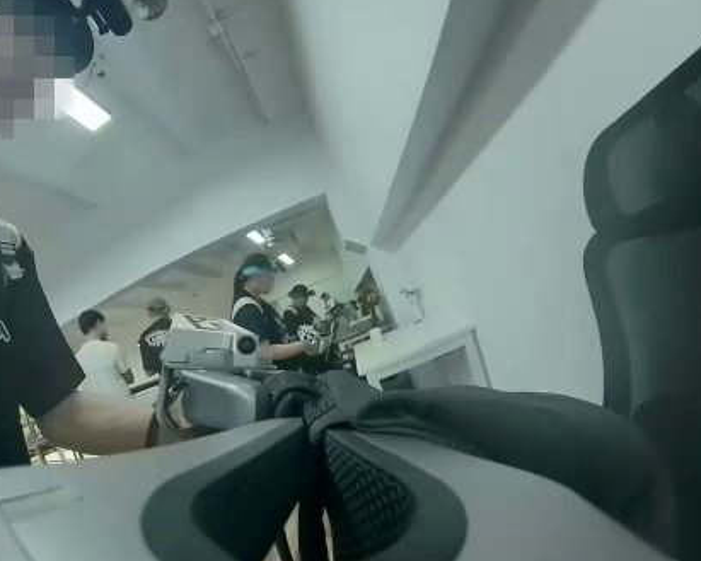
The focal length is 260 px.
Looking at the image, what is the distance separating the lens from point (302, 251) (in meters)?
4.47

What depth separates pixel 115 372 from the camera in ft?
4.38

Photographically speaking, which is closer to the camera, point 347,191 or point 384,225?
point 384,225

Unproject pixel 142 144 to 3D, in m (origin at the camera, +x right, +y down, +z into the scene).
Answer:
(-2.069, -1.457, 1.988)

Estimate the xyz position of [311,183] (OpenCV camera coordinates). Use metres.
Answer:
(-0.380, -0.985, 2.510)

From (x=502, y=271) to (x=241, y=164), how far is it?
102.82 inches

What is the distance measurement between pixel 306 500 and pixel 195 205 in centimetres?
301.1

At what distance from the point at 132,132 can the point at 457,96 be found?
2.79m

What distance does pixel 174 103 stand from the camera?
1.79 metres

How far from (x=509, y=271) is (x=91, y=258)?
4106 mm

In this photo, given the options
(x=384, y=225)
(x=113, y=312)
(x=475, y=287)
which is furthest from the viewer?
(x=113, y=312)

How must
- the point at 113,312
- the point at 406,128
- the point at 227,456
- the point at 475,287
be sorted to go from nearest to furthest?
the point at 227,456, the point at 406,128, the point at 475,287, the point at 113,312

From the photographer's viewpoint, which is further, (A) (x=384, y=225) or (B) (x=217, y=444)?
(A) (x=384, y=225)

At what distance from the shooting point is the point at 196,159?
2.43m

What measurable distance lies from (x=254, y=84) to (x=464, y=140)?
213.6 centimetres

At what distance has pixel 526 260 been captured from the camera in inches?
28.39

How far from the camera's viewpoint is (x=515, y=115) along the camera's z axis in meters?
0.53

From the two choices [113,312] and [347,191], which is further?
[113,312]

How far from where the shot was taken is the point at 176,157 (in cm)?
240.4

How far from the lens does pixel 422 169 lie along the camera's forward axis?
1099 millimetres

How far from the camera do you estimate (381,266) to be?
7.517 feet

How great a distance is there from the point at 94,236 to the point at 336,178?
3.09 m

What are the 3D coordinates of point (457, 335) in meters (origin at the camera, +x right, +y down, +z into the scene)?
(0.528, 0.259, 1.213)
